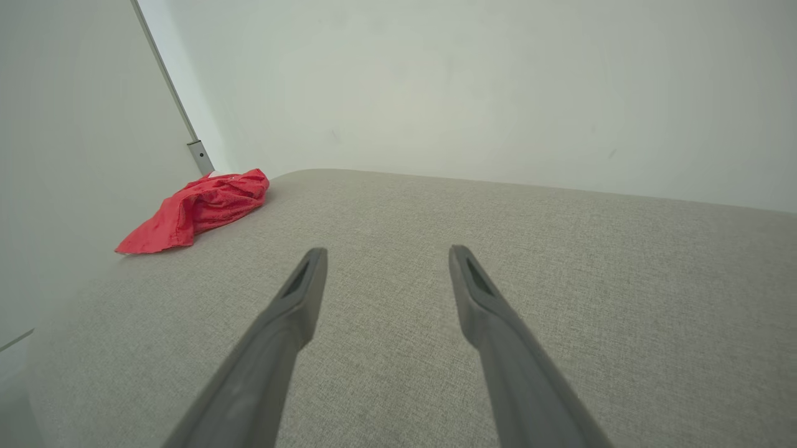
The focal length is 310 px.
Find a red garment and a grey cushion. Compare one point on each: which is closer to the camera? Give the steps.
Red garment: pixel (199, 208), depth ≈ 40.5 cm
Grey cushion: pixel (529, 249), depth ≈ 26.2 cm
Depths: 26.2 < 40.5
Closer to the camera: grey cushion
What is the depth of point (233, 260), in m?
0.34
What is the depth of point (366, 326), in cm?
22.3
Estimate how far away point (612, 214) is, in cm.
29.6
